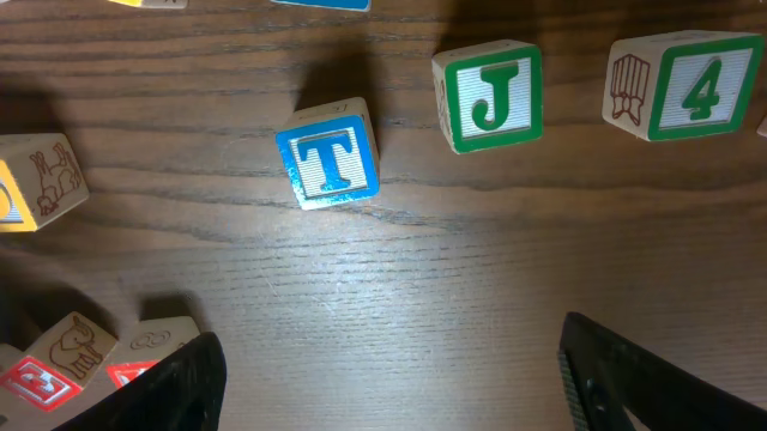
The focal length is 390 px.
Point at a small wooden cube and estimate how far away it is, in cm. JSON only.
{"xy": [326, 139], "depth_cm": 12.9}
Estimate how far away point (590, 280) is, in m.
0.19
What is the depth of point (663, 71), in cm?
11.9
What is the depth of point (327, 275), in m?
0.19
